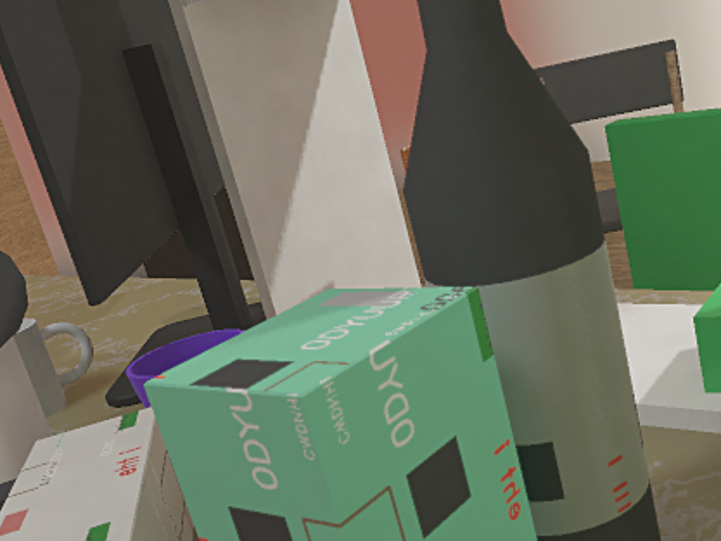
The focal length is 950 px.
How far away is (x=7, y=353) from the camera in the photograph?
0.631m

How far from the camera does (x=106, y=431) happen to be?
1.838ft

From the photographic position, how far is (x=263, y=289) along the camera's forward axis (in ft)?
2.452

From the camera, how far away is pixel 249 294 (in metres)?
1.123

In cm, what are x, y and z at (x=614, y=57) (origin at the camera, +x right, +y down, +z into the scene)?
(72.5, -60.7, 266.8)

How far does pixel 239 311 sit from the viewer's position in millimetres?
907

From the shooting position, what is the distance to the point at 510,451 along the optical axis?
0.335 meters

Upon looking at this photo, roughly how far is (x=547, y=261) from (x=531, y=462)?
0.083 metres

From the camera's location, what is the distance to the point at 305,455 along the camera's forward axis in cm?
27.2

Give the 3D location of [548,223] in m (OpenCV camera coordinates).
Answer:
(0.070, -0.017, 0.348)

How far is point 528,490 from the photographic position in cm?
37.6

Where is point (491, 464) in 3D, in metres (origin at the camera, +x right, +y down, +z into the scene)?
(0.046, 0.068, 0.327)

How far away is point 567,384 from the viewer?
1.185ft
